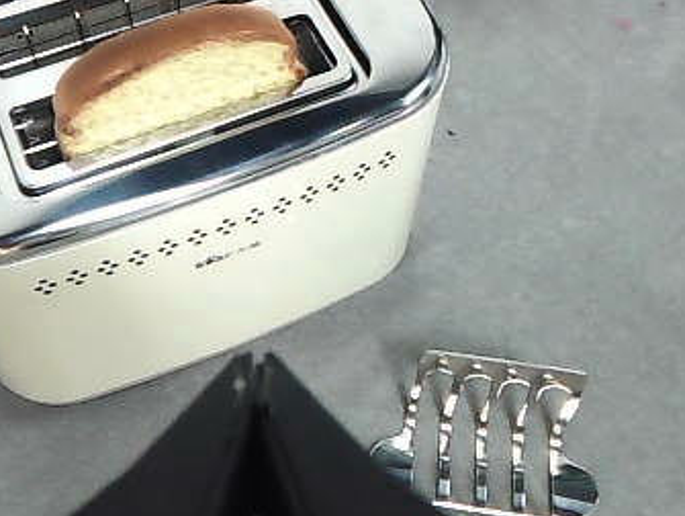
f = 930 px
From where the picture was taken, the toaster at pixel (158, 144) is about 14 inches away.
The actual distance between the surface at (475, 402) and the empty rack at pixel (493, 441) is close to 1 inch.
The empty rack at pixel (493, 441) has a depth from the camera of 20 inches.
